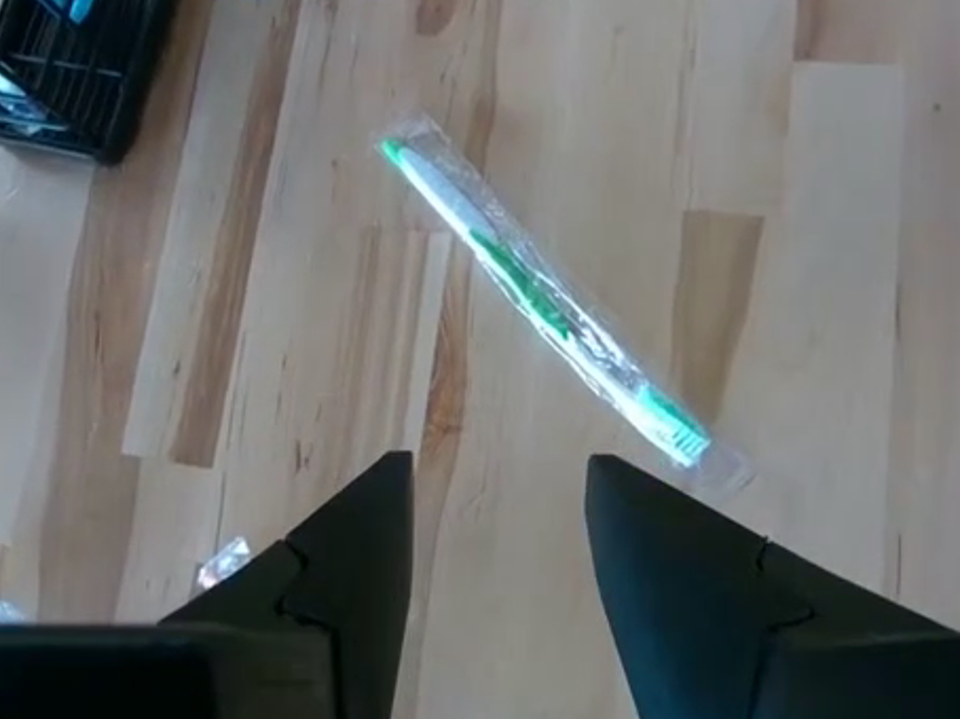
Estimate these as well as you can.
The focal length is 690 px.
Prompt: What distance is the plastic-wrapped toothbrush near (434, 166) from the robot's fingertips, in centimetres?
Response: 21.4 cm

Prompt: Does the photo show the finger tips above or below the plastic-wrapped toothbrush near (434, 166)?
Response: below

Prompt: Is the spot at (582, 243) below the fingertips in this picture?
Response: no

